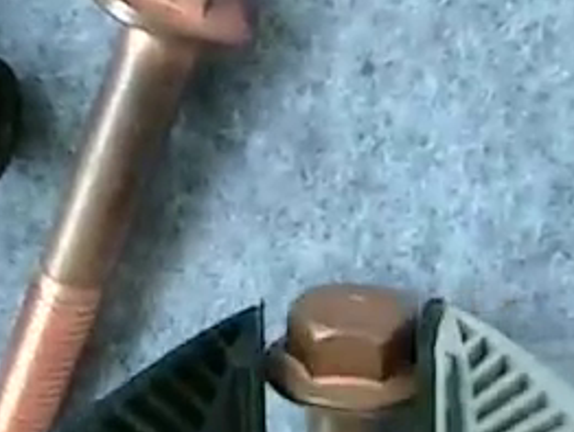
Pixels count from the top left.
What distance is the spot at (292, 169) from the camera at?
122 millimetres
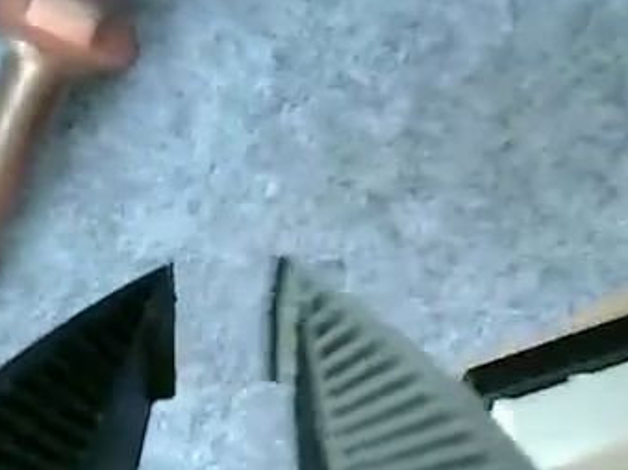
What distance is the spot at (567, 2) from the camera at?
122 millimetres
